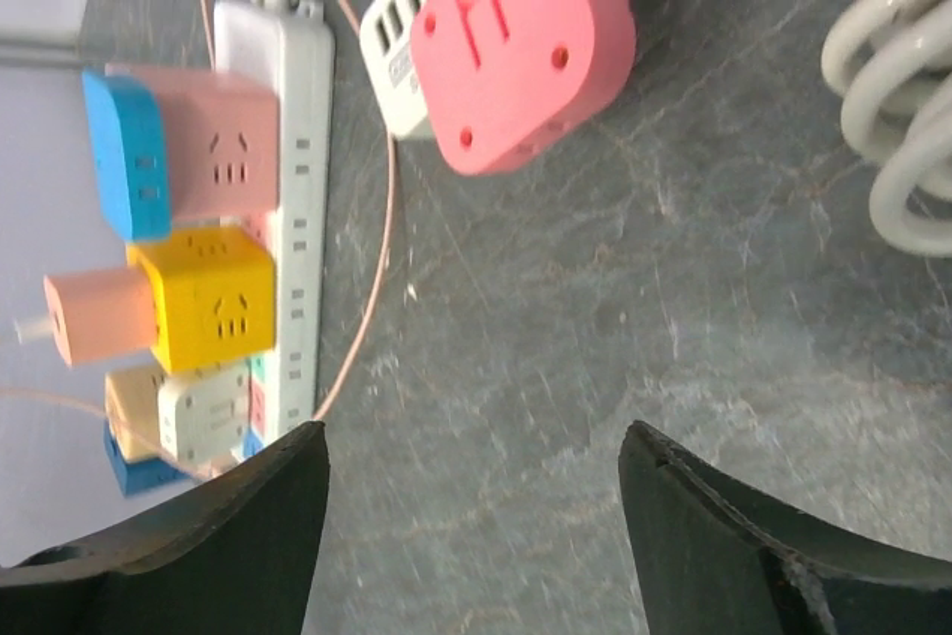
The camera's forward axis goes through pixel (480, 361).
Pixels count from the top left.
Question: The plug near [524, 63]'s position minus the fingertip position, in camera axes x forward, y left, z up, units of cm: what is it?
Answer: (1.4, -1.3, 9.2)

